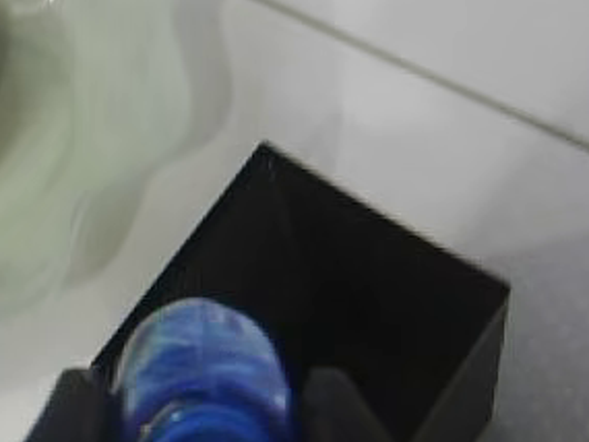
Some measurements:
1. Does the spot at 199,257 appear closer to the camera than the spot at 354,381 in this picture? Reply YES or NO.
YES
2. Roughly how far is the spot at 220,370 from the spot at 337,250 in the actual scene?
175 mm
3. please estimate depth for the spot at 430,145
374 mm
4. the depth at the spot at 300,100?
390 mm
